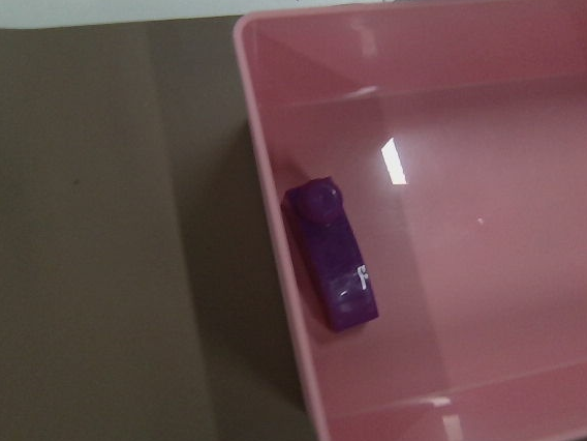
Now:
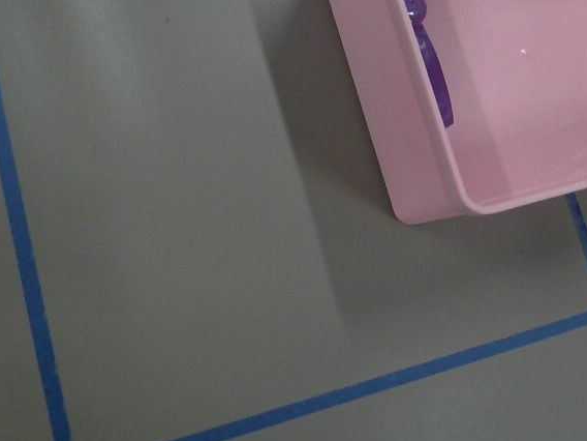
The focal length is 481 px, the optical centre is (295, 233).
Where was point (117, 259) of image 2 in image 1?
out of view
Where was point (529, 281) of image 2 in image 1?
out of view
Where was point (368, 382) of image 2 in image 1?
out of view
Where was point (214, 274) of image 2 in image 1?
out of view
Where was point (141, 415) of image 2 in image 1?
out of view
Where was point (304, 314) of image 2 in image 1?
out of view
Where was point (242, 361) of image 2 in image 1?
out of view
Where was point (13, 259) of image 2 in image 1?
out of view
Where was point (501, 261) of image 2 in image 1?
out of view
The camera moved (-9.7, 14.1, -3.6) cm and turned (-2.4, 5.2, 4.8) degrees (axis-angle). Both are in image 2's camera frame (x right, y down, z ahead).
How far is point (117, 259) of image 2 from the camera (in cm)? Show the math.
In image 1: out of view, so can't triangulate
Depth by eye ≈ 30.7 cm
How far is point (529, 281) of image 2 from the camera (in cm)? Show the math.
In image 1: out of view, so can't triangulate
Depth by eye ≈ 36.7 cm
